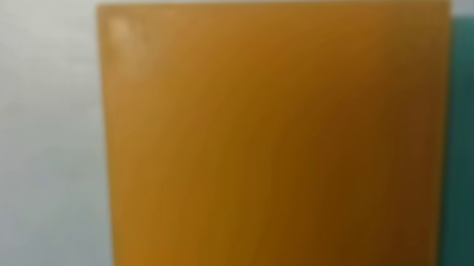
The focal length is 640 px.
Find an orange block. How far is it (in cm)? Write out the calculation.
Position in the image: (275, 129)
Endpoints: (108, 168), (442, 162)
Size in pixels = sqrt((442 - 108)^2 + (168 - 162)^2) = 334 px
True size: about 4.5 cm
Depth = focal length * true size / size in pixels = 640 * 4.5 / 334 = 8.6 cm
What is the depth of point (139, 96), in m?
0.08
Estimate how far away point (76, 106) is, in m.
0.12
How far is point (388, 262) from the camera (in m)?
0.09
